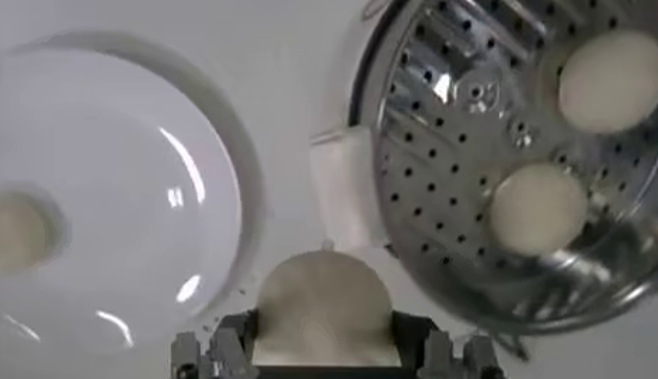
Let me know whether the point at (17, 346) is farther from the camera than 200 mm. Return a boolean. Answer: True
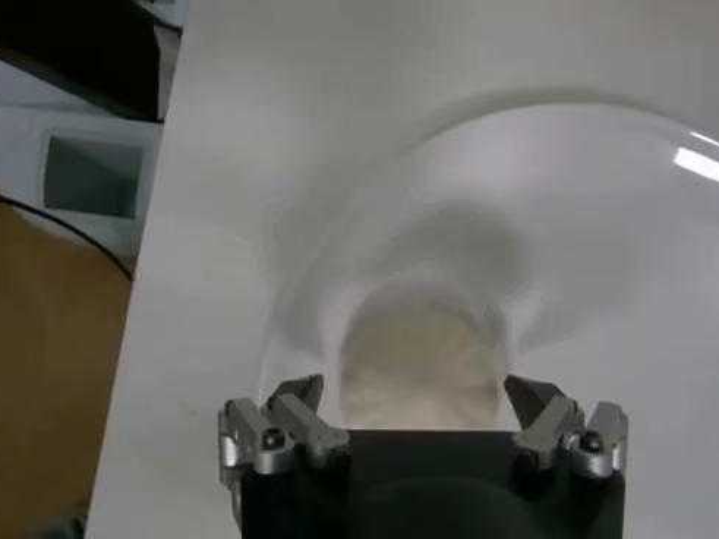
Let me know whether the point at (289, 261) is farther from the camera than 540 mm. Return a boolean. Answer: False
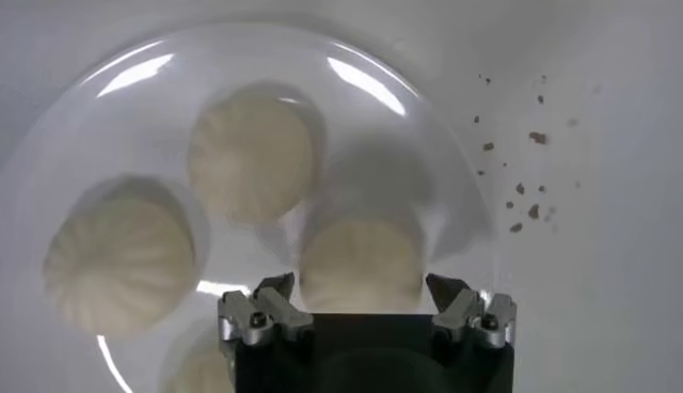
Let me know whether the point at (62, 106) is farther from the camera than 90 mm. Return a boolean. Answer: True
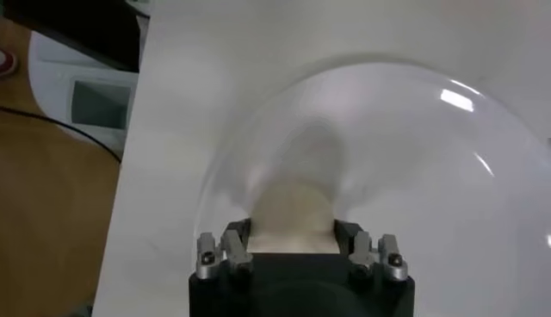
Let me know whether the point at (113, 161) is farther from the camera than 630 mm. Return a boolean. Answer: True
